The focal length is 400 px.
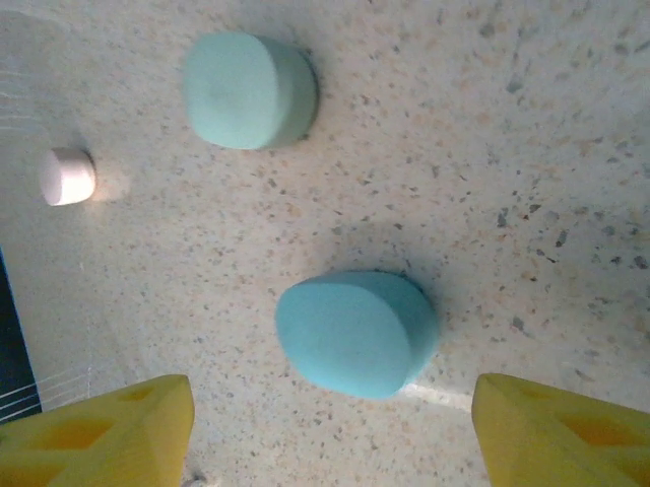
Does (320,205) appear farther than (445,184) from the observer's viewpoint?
Yes

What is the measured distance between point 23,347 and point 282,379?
2.258 ft

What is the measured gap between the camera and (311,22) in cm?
14.5

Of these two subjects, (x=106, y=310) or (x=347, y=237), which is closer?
(x=347, y=237)

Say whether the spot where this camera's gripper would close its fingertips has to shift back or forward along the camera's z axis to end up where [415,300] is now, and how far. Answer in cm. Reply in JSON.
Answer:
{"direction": "forward", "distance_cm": 3.4}

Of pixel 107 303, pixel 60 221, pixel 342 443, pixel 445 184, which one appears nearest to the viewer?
pixel 445 184

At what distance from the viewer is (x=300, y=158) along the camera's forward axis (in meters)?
0.162

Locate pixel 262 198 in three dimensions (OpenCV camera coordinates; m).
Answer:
(-0.029, -0.022, 0.181)

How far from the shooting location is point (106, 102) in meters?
0.265

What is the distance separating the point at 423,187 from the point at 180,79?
14.8 cm

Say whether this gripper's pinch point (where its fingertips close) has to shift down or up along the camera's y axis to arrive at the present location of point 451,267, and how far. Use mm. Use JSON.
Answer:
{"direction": "up", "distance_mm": 28}

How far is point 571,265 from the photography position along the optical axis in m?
0.106

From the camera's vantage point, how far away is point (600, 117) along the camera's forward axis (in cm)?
9.5

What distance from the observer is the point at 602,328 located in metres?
0.104

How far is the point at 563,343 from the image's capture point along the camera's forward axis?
11.1 cm

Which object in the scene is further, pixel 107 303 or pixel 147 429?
pixel 107 303

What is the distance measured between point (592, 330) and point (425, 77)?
0.086 m

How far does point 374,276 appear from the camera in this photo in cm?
13.4

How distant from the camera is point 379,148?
0.449 feet

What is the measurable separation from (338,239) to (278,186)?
3.8 cm

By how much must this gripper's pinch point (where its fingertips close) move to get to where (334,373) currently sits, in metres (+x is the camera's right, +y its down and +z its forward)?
(0.001, 0.009, 0.043)

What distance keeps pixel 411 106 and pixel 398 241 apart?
1.78 inches

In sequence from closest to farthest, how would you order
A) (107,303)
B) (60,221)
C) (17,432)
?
(17,432) → (107,303) → (60,221)

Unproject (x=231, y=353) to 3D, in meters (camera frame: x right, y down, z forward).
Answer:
(-0.054, 0.060, 0.225)

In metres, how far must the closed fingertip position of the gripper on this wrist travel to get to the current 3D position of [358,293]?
0.038

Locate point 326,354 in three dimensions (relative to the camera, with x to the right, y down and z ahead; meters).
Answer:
(0.000, 0.037, 0.137)

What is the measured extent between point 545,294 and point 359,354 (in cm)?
5.8
